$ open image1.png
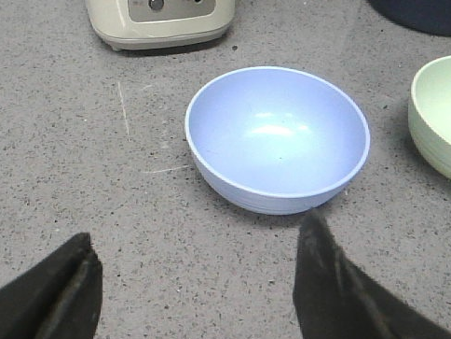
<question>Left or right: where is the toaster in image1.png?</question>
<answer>left</answer>
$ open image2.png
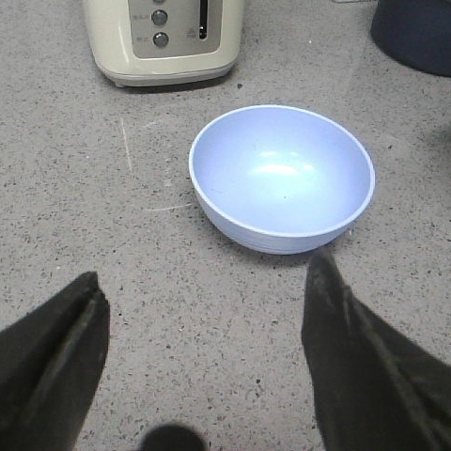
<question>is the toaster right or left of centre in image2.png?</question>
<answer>left</answer>
